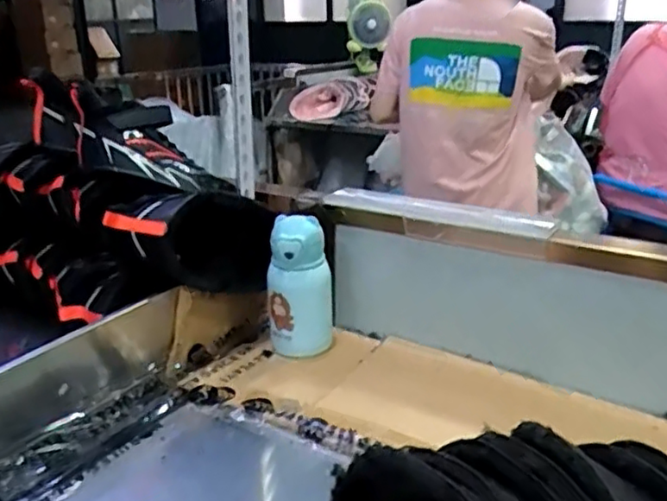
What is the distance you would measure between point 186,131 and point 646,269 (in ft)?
6.930

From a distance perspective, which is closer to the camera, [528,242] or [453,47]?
[528,242]

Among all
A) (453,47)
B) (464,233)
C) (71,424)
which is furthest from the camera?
(453,47)

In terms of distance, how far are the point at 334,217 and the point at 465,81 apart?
0.857 m

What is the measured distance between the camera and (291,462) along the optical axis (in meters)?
0.625

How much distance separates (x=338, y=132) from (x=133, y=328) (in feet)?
5.734

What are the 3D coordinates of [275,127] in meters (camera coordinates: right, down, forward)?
(-0.224, -0.477, 2.542)

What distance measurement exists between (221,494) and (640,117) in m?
1.758

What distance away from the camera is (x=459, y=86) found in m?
1.551

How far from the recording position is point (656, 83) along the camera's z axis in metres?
1.861

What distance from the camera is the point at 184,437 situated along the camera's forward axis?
2.195 feet

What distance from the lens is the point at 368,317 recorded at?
838mm

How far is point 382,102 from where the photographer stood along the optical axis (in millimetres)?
1648

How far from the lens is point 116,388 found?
719mm

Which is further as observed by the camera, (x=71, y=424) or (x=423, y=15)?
(x=423, y=15)

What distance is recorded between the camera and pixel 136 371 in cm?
74.3

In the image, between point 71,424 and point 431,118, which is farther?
point 431,118

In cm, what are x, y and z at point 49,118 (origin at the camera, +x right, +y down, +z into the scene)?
(-37.7, -17.5, 87.2)

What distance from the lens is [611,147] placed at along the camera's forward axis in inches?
77.80

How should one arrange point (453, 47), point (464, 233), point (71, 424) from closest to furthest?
point (71, 424)
point (464, 233)
point (453, 47)

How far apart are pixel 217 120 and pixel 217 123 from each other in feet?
0.040

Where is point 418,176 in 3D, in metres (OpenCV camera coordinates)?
(0.212, -0.185, 1.639)

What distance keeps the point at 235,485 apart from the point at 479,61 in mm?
1216
